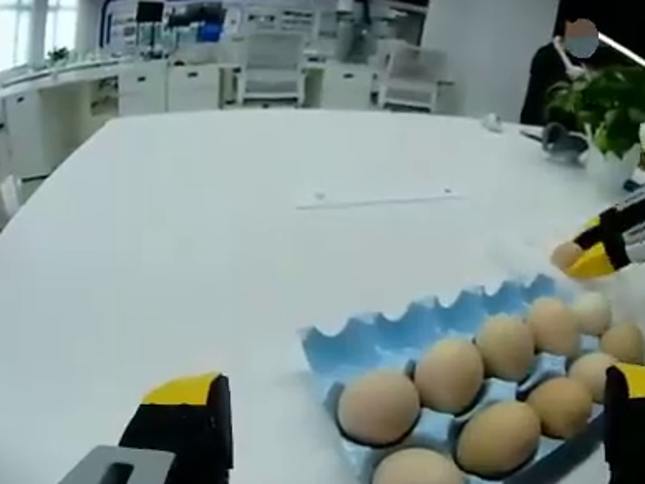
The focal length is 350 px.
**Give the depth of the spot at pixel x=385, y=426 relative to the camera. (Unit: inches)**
6.2in

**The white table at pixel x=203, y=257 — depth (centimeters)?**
34.6cm

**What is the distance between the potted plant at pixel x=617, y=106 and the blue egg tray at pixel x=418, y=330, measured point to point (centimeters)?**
69.9cm

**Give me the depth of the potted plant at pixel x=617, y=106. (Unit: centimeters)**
50.9cm

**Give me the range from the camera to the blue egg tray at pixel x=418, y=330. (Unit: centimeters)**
24.2cm

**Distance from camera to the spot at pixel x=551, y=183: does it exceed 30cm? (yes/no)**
Yes

